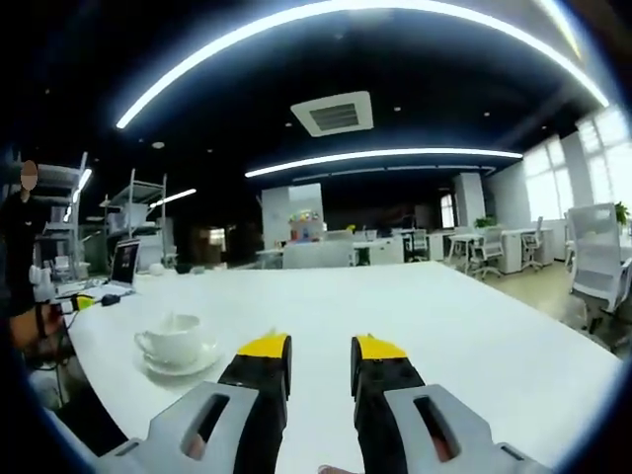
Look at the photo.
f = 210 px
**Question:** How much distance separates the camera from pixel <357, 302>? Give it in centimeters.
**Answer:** It's about 55.2 cm away.

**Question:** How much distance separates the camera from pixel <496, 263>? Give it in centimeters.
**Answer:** It's about 297.1 cm away.

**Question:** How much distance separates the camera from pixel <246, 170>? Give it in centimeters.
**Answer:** It's about 434.3 cm away.

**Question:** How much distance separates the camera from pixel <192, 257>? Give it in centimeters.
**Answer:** It's about 485.8 cm away.

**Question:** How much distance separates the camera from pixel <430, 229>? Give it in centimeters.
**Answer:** It's about 514.4 cm away.

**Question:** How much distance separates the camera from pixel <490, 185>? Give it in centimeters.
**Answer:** It's about 467.9 cm away.

